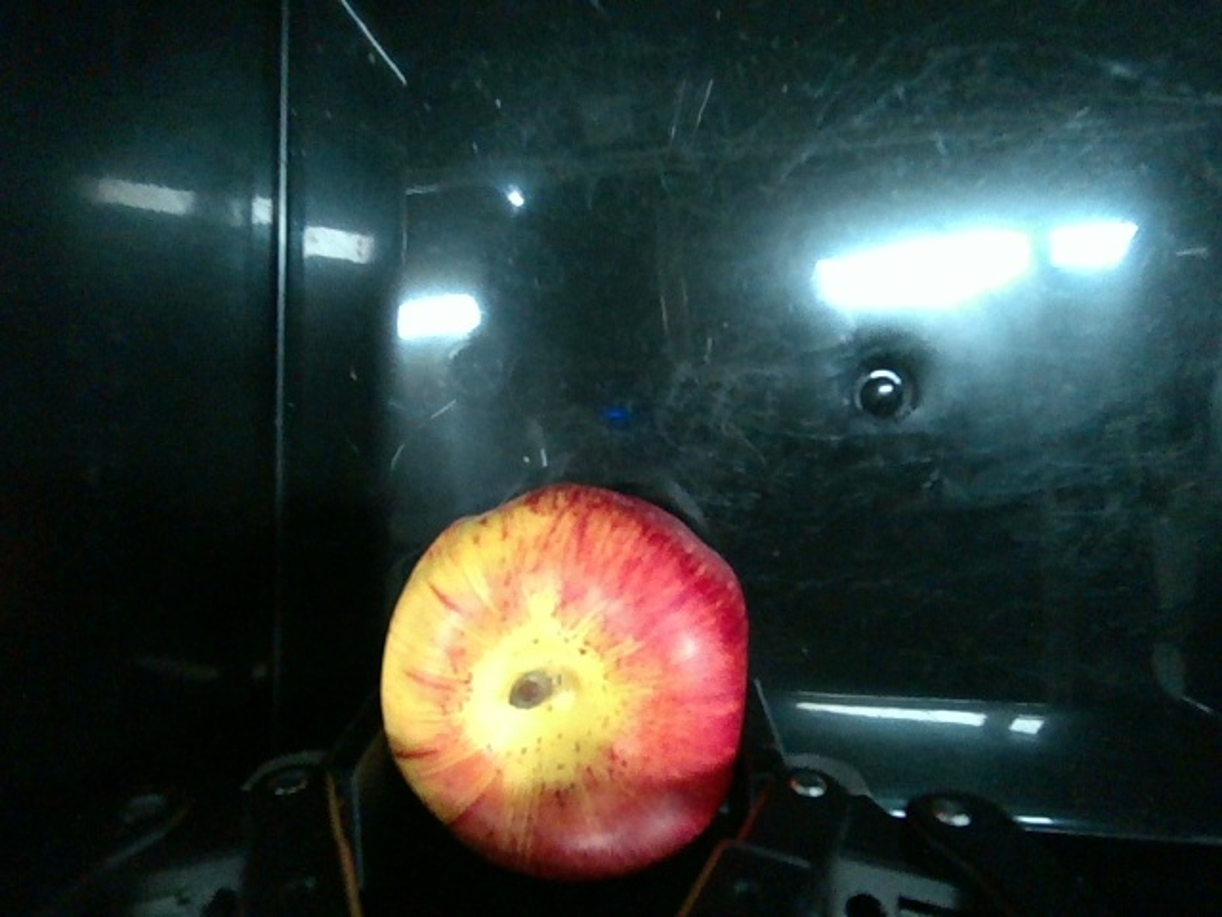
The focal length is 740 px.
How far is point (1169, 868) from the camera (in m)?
0.17
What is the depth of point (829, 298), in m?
0.17
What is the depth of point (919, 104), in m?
0.17
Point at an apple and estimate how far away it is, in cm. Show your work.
Location: (566, 658)
Edges: (536, 875), (591, 488)
Apparent size = √((591 - 536)² + (875 - 488)²) = 391 px
Actual size ≈ 6.5 cm
Depth = focal length × actual size / apparent size = 740 × 6.5 / 391 = 12.3 cm
